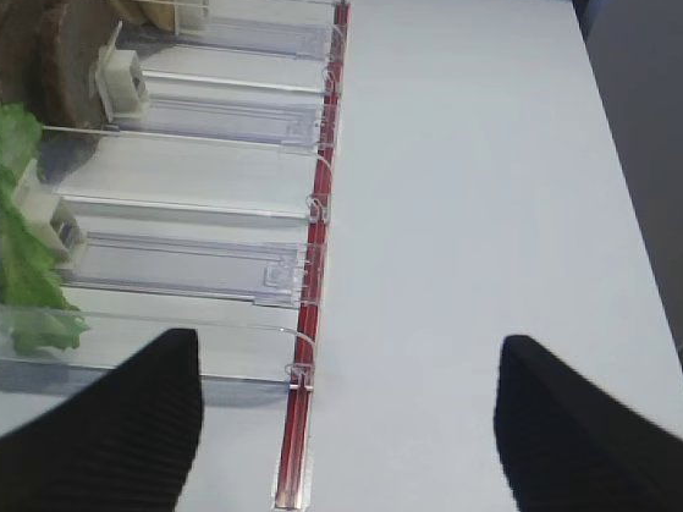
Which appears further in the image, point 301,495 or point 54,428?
point 301,495

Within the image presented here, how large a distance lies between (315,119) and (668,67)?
1.180 ft

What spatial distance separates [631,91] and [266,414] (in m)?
0.48

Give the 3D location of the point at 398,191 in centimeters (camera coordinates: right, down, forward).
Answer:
(3.7, -4.2, 38.1)

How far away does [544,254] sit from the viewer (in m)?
0.36

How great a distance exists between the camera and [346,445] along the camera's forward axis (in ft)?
0.95

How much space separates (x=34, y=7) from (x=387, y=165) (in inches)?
8.80

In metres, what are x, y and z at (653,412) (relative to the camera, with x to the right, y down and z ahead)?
(0.160, 0.080, 0.308)

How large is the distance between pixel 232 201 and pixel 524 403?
28.7cm

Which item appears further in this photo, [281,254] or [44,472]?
[281,254]

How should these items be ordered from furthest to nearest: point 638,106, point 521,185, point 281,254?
point 638,106, point 521,185, point 281,254

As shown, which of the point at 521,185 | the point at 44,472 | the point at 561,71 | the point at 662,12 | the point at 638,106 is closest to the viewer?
the point at 44,472

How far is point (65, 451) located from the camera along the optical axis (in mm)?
74

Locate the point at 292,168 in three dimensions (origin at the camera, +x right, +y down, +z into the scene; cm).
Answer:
(-3.2, -5.7, 38.7)

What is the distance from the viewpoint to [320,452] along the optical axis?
0.938ft

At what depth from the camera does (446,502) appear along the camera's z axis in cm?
27.7

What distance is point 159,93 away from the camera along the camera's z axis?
0.42 metres

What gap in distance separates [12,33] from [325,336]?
0.23 metres

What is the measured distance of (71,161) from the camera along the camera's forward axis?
1.237 ft

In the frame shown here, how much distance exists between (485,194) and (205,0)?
24.6 cm

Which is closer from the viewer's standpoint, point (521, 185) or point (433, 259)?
point (433, 259)

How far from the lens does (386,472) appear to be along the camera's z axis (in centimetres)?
28.3

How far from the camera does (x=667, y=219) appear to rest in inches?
28.24
